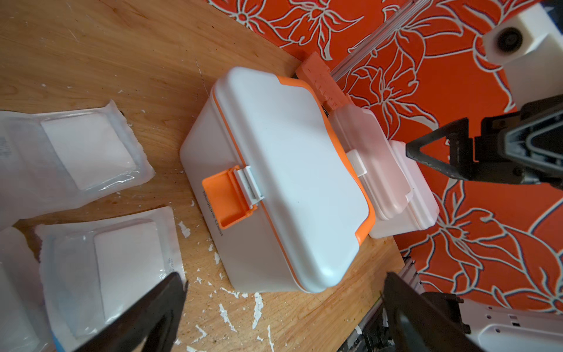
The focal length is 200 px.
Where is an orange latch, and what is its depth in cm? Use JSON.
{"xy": [221, 187], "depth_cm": 17.9}
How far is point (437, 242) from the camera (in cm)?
62.2
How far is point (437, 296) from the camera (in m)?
0.382
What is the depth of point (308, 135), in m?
0.222
